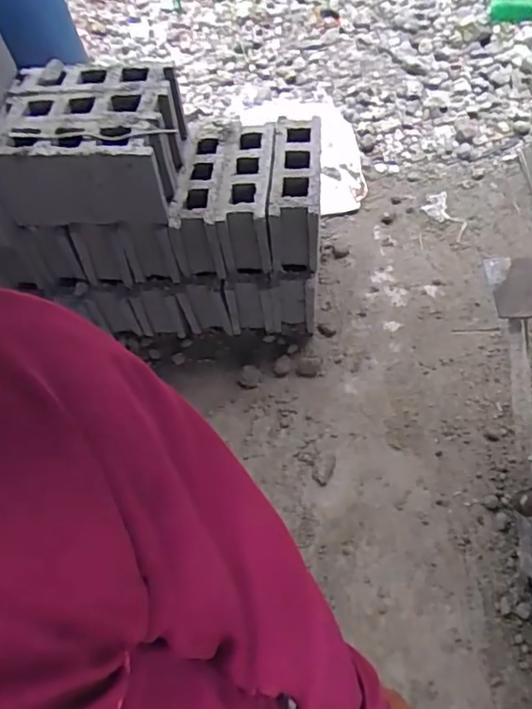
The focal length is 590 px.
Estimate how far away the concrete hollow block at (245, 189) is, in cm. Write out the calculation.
Edge pixels: (246, 126), (243, 271)
Actual size ~ 39.5 cm
Size in the image = sqrt((246 - 243)**2 + (271 - 126)**2) = 145 px
Depth = focal length * actual size / size in the image = 590 * 39.5 / 145 = 160.7 cm
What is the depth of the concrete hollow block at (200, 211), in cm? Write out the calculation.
Edge pixels: (194, 130), (198, 275)
Actual size ~ 39.7 cm
Size in the image = sqrt((198 - 194)**2 + (275 - 130)**2) = 145 px
Depth = focal length * actual size / size in the image = 590 * 39.7 / 145 = 161.5 cm
